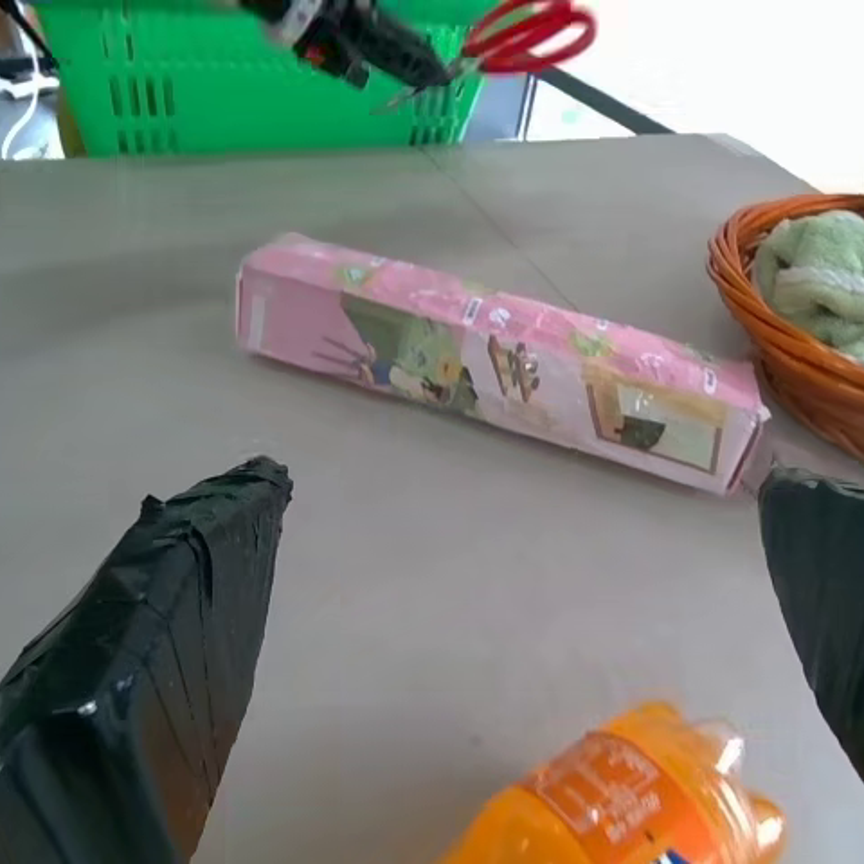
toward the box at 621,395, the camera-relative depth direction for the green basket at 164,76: closer
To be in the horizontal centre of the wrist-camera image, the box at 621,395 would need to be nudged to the left.
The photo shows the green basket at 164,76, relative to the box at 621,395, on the left.
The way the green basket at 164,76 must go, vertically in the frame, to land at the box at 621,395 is down.
